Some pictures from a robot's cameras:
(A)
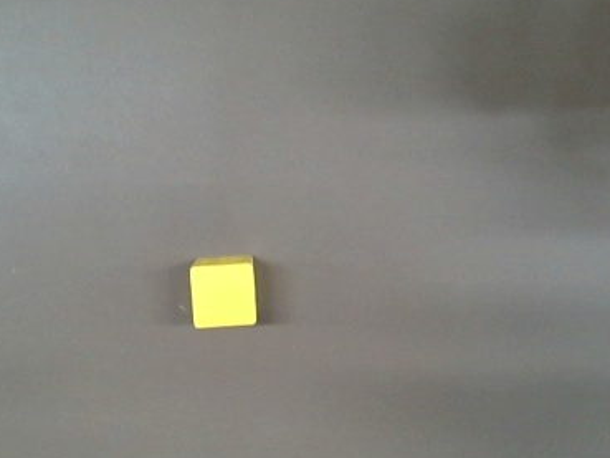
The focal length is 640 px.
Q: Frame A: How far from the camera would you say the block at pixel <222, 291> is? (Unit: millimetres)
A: Around 495mm.
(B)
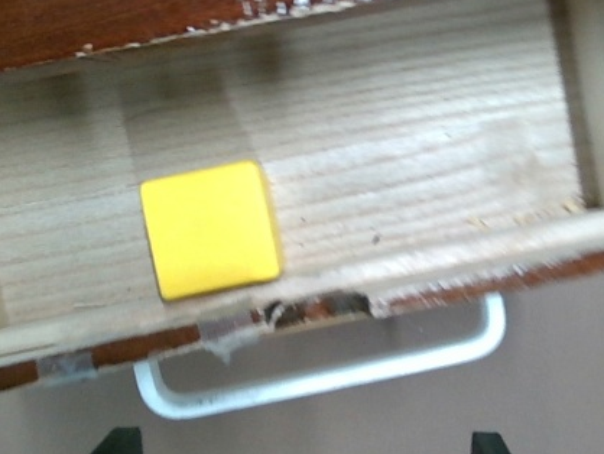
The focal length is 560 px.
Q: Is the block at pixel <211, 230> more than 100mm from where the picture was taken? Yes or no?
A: Yes.
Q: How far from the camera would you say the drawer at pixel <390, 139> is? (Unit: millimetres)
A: Around 278mm.
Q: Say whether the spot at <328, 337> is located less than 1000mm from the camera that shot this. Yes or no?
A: Yes.
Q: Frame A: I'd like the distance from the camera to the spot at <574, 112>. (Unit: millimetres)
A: Around 549mm.
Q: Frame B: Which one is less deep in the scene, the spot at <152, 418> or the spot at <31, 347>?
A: The spot at <31, 347>.
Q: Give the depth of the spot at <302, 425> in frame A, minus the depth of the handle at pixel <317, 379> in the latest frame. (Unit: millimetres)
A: 315mm.
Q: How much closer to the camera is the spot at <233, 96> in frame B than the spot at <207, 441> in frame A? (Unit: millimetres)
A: 279mm.
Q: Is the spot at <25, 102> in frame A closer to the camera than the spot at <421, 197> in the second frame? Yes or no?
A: No.
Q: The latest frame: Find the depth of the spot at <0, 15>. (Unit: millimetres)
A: Around 198mm.
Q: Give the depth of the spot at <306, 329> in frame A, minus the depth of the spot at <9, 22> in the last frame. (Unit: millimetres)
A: 359mm.
